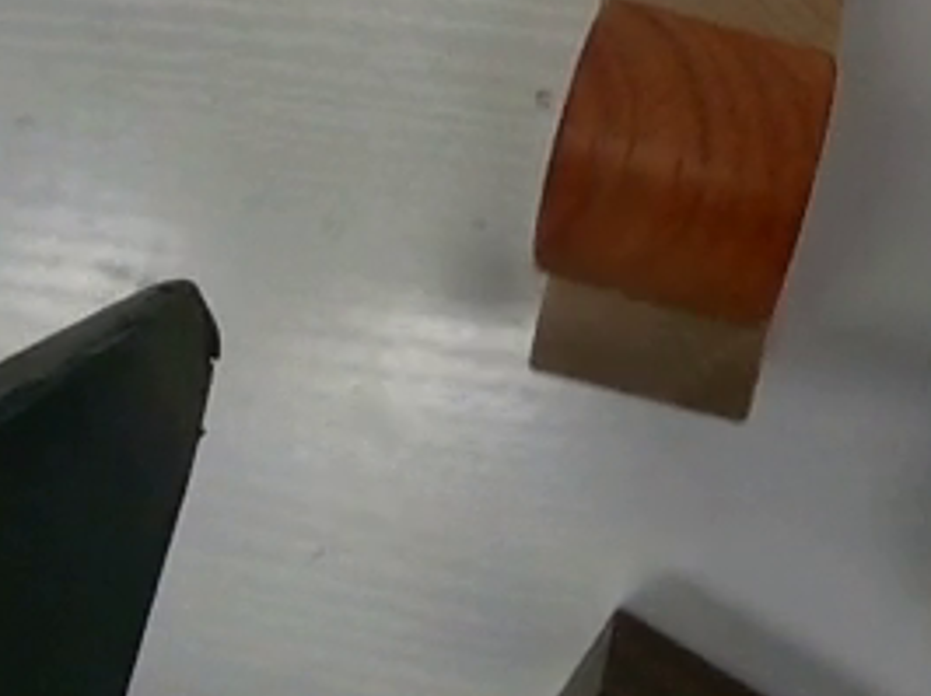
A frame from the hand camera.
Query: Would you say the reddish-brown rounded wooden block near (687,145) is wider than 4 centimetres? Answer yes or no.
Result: no
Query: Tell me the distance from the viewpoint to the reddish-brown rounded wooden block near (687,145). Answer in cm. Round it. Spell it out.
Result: sixteen centimetres
